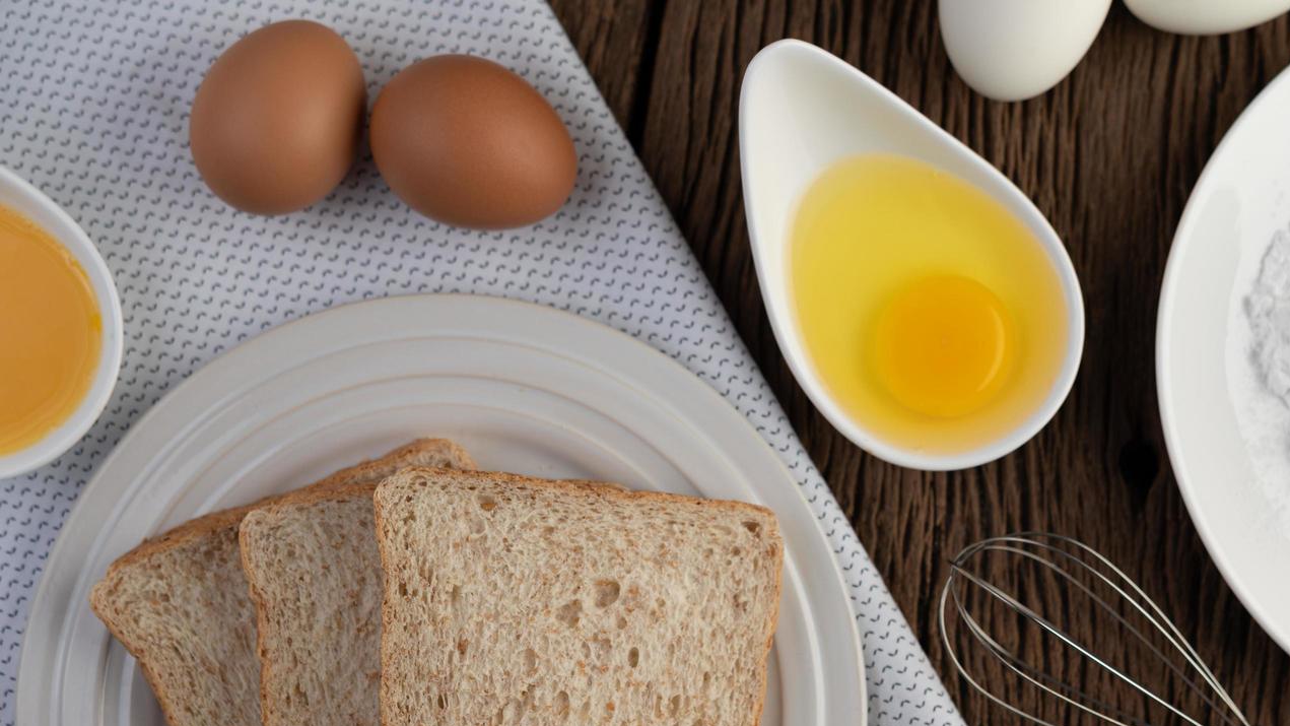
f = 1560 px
The white bowl at (830,130): how long? Answer in a sentence. It's about 5.0 inches long.
Work out how far the slice of bread at (215,669) is from the camera's viewpoint. Tell me briefly. Maybe 16.9 inches.
Check whether the width of the brown egg at (471,144) is under 1 inch. Write 1 for yes and 0 for no. 0
